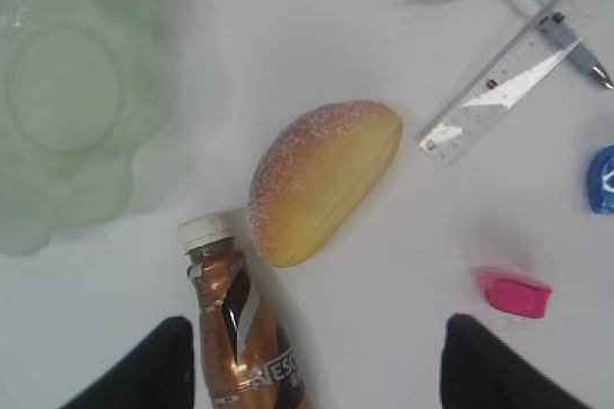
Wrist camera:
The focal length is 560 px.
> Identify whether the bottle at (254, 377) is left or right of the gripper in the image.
Left.
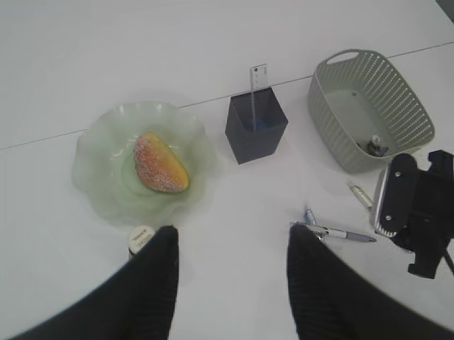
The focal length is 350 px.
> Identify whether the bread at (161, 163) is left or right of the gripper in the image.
Left.
